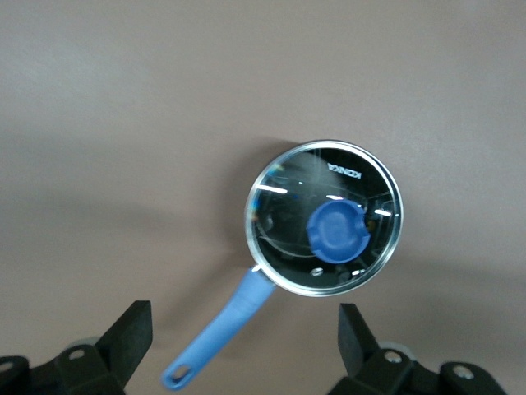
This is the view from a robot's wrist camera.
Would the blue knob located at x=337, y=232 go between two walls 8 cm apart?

Yes.

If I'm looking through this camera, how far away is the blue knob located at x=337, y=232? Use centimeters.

Around 29.9 cm.

